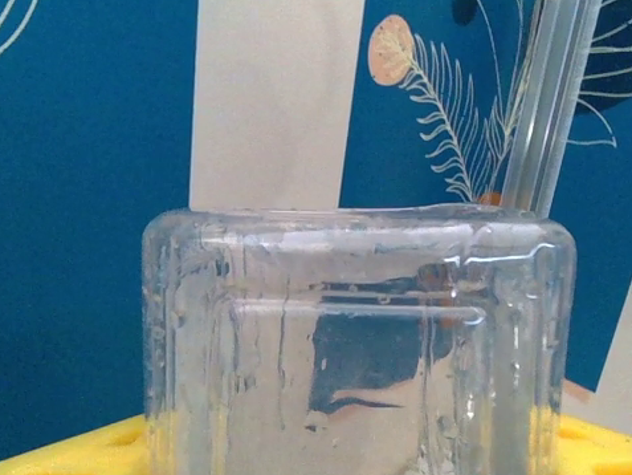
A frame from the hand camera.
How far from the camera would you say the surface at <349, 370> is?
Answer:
Approximately 0.07 m.
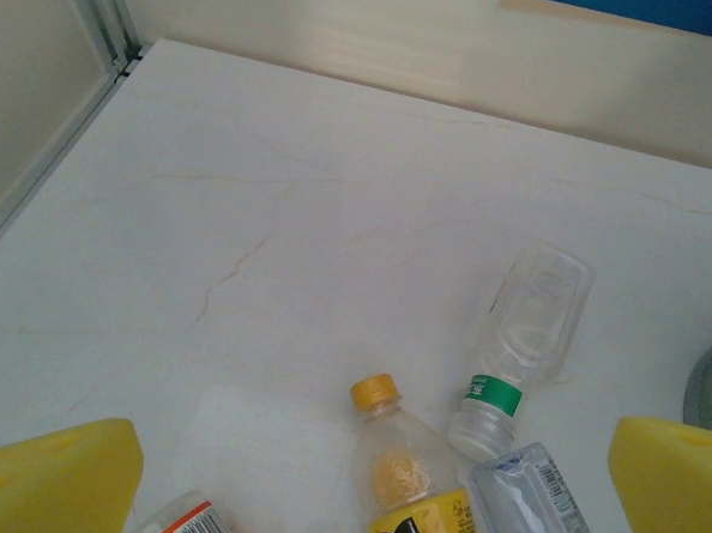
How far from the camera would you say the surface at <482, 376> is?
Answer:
Approximately 0.32 m.
